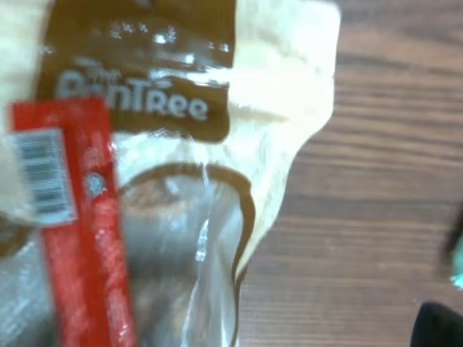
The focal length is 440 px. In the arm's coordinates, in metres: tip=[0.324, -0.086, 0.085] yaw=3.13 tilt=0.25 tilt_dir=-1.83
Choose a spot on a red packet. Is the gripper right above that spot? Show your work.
Red packet: pixel (62, 130)
Spot straight below the gripper: (160, 222)
Offset right in the picture ≈ -0.033 m
Offset up in the picture ≈ 0.036 m
Picture right, in the arm's axes = (cos(yaw), sin(yaw)) = (cos(3.13), sin(3.13)) = (-1.000, 0.012)
Picture up, in the arm's axes = (-sin(yaw), cos(yaw)) = (-0.012, -1.000)
Move = offset right · picture right + offset up · picture up = -0.033 · (-1.000, 0.012) + 0.036 · (-0.012, -1.000) = (0.033, -0.036) m
Goal = tip + move = (0.324, -0.086) + (0.033, -0.036) = (0.357, -0.122) m
Length of the move = √(0.033² + (-0.036)²) = 0.049 m
Lined up (within 0.02 m)? 0.049 ≥ 0.02, so no
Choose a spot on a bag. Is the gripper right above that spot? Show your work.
Bag: pixel (202, 54)
Spot straight below the gripper: (160, 222)
Offset right in the picture ≈ 0.016 m
Offset up in the picture ≈ 0.062 m
Picture right, in the arm's axes = (cos(yaw), sin(yaw)) = (cos(3.13), sin(3.13)) = (-1.000, 0.012)
Picture up, in the arm's axes = (-sin(yaw), cos(yaw)) = (-0.012, -1.000)
Move = offset right · picture right + offset up · picture up = 0.016 · (-1.000, 0.012) + 0.062 · (-0.012, -1.000) = (-0.017, -0.062) m
Goal = tip + move = (0.324, -0.086) + (-0.017, -0.062) = (0.307, -0.148) m
Length of the move = √((-0.017)² + (-0.062)²) = 0.064 m
Lined up (within 0.02 m)? 0.064 ≥ 0.02, so no
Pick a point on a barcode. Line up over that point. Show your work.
Barcode: pixel (38, 143)
Spot straight below the gripper: (160, 222)
Offset right in the picture ≈ -0.041 m
Offset up in the picture ≈ 0.031 m
Picture right, in the arm's axes = (cos(yaw), sin(yaw)) = (cos(3.13), sin(3.13)) = (-1.000, 0.012)
Picture up, in the arm's axes = (-sin(yaw), cos(yaw)) = (-0.012, -1.000)
Move = offset right · picture right + offset up · picture up = -0.041 · (-1.000, 0.012) + 0.031 · (-0.012, -1.000) = (0.041, -0.031) m
Goal = tip + move = (0.324, -0.086) + (0.041, -0.031) = (0.365, -0.117) m
Length of the move = √(0.041² + (-0.031)²) = 0.051 m
Lined up to begin with (within 0.02 m)? 0.051 ≥ 0.02, so no
